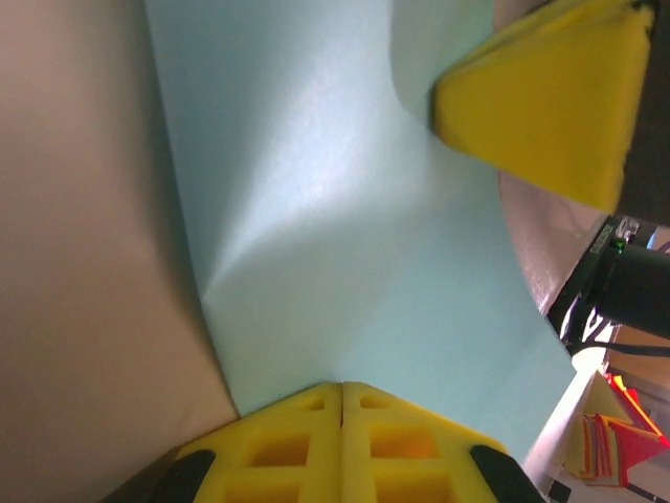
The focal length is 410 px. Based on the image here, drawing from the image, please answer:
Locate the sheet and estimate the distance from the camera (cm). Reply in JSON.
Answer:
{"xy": [345, 242], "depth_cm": 8.5}

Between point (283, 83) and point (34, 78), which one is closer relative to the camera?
point (34, 78)

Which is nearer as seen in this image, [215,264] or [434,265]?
[215,264]

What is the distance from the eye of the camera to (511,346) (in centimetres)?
20.7

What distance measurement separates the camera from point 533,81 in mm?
77

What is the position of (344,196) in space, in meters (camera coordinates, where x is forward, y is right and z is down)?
(0.081, 0.002, -0.011)

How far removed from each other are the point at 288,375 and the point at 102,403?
3.6 centimetres

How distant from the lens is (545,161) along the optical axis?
0.082m

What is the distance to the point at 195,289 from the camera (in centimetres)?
6.1

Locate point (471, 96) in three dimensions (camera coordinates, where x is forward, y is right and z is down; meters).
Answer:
(0.087, 0.029, -0.033)

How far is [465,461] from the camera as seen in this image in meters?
0.060

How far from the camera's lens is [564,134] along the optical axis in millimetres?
77

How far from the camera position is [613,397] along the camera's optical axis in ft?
2.027

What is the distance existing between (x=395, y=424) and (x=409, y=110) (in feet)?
0.208

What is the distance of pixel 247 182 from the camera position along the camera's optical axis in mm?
63

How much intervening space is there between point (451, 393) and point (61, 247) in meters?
0.144

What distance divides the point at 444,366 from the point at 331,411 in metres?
0.080

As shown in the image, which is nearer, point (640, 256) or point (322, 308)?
point (322, 308)
